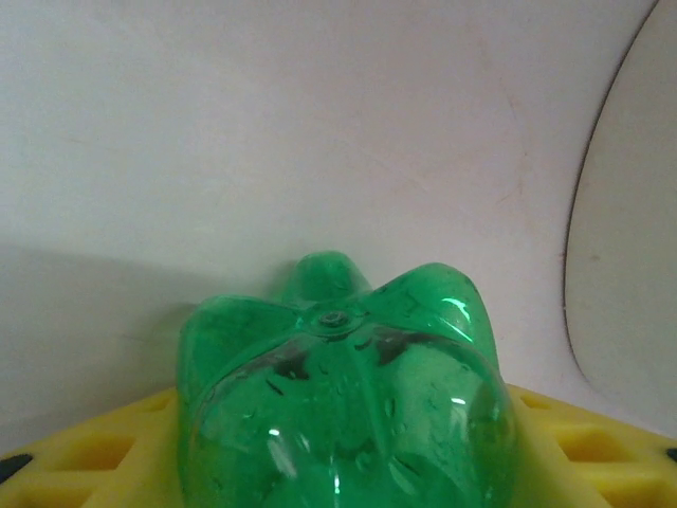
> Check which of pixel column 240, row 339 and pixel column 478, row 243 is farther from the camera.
Pixel column 478, row 243.
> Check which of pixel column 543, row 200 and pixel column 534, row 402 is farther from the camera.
Pixel column 543, row 200.
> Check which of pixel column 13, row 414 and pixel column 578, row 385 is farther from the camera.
Pixel column 578, row 385.
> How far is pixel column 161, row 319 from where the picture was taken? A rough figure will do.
4 in.
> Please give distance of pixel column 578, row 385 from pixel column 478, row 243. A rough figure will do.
4 in.
